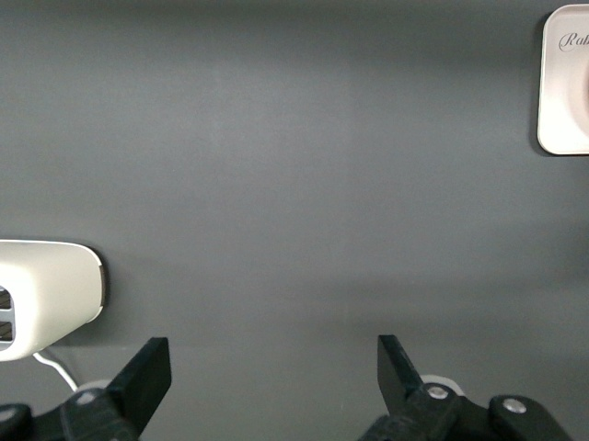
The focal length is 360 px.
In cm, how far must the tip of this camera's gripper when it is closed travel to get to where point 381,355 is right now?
5.0

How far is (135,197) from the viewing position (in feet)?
1.915

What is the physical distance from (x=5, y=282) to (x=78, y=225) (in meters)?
0.177

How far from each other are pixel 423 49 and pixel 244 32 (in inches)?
11.07

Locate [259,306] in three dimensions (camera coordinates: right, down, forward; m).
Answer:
(-0.064, 0.138, 0.599)

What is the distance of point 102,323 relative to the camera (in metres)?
0.607

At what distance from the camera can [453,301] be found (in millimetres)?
593

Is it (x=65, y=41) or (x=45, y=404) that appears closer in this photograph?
(x=65, y=41)

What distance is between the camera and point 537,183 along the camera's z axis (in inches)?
22.45

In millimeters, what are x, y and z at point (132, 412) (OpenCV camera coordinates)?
(-55, 63, 118)

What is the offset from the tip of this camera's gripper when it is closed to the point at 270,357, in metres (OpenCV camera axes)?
(-0.036, 0.166, 0.444)

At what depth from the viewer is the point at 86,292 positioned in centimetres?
54.0

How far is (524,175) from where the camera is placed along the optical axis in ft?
1.868

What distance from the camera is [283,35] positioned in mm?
553

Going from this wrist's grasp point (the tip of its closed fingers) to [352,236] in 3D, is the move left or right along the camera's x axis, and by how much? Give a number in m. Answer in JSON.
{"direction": "right", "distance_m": 0.101}

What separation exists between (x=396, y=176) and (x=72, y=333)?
0.609 metres

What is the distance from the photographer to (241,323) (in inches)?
23.75

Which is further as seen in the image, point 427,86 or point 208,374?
point 208,374

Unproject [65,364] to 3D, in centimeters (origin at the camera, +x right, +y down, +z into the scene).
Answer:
(-40.3, 24.4, 61.5)

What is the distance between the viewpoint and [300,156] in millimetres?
572

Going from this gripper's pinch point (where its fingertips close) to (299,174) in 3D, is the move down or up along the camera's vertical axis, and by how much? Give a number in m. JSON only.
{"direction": "up", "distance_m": 0.143}

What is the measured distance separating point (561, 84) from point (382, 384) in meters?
0.625

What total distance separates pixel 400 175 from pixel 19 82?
629 millimetres

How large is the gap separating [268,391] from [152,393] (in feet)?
1.745
